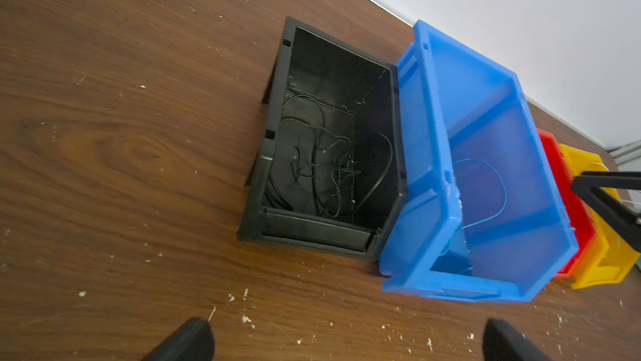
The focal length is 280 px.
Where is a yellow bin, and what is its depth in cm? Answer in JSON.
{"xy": [615, 260], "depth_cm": 42.0}
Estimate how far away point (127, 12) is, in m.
0.278
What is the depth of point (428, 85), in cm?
25.5
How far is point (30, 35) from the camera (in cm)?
23.2
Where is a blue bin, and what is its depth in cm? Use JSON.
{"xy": [474, 150], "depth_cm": 37.1}
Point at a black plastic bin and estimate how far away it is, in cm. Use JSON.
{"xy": [327, 184], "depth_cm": 29.6}
